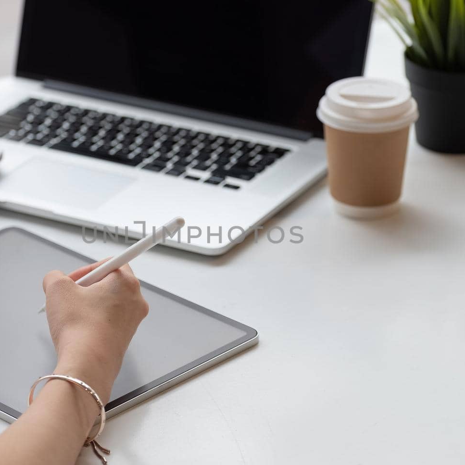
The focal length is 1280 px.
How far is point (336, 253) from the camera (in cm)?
101.5
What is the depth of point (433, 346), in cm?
90.1
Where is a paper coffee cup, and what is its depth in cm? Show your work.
Location: (367, 143)
Edges: (366, 217), (367, 79)
Size in pixels = √((367 − 366)² + (217 − 79)²) = 138 px
Real size ≈ 11.3 cm
Depth = focal length × real size / size in pixels = 1280 × 11.3 / 138 = 104.8 cm
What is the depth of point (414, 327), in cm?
92.1
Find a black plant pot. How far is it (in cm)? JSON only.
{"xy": [456, 106], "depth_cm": 113.4}
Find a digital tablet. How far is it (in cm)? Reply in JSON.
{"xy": [16, 335], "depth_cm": 91.2}
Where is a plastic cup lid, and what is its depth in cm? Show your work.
Location: (367, 106)
Edges: (320, 105), (417, 106)
Size in pixels = √((417 − 320)² + (106 − 105)²) = 97 px
Real size ≈ 7.9 cm
Depth = focal length × real size / size in pixels = 1280 × 7.9 / 97 = 104.2 cm
